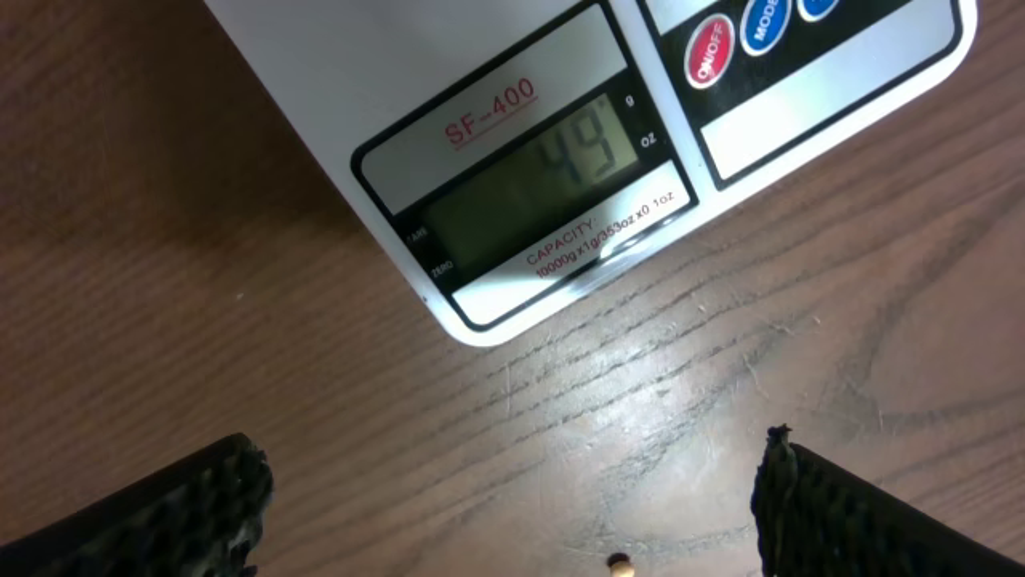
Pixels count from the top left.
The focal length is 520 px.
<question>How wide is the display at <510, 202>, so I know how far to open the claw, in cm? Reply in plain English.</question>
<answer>It's about 2.1 cm across.</answer>
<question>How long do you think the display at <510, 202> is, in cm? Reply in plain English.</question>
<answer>About 5.2 cm.</answer>
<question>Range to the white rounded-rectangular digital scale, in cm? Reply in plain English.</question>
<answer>Somewhere near 12.2 cm.</answer>
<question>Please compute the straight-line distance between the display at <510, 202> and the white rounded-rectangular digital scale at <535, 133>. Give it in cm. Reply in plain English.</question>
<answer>Approximately 1.7 cm.</answer>
